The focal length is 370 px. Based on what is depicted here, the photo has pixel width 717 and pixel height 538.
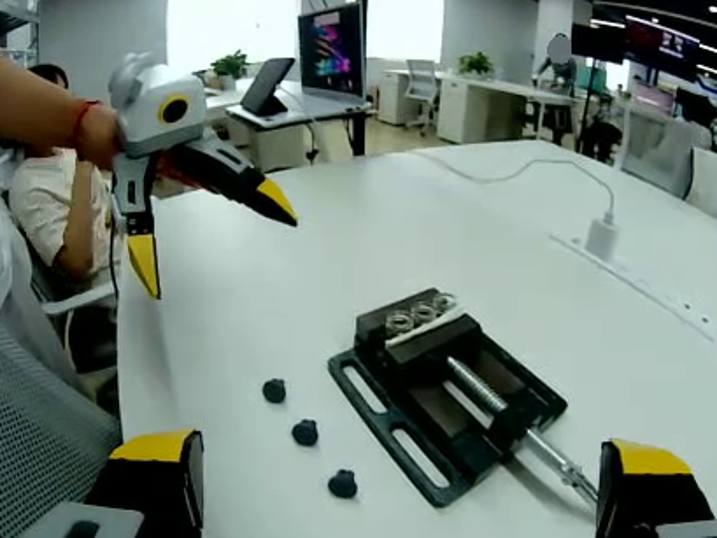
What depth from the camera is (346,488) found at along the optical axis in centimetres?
20.2

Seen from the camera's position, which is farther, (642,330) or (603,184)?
(603,184)

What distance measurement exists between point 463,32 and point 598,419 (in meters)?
5.796

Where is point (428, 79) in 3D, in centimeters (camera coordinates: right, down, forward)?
(76.3, -216.4, 380.5)

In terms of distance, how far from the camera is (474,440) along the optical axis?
0.711ft

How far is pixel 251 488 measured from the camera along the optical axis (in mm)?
209

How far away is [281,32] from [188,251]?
4.412 metres

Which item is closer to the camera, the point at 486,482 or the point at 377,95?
the point at 486,482

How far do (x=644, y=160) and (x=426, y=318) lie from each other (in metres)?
1.985

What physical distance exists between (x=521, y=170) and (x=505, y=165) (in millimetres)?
42

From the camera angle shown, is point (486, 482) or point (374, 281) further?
point (374, 281)

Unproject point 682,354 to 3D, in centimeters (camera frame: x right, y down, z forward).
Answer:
(35.0, 9.8, 28.4)

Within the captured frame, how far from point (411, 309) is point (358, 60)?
25.88 inches

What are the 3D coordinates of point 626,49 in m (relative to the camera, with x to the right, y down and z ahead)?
(1.819, -1.537, 1.744)

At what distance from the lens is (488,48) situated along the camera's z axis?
4.817 meters

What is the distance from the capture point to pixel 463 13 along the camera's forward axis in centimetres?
441.8

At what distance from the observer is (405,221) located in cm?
53.2

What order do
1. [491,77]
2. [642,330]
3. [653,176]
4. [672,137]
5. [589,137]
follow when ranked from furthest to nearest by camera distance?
[491,77]
[589,137]
[653,176]
[672,137]
[642,330]

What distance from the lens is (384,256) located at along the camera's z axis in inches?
17.79

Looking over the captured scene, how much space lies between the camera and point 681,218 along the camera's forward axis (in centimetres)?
61.1

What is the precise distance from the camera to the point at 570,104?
3.242 m

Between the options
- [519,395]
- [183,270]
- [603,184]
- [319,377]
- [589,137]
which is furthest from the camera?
[589,137]

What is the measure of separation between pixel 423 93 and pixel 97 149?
4239mm
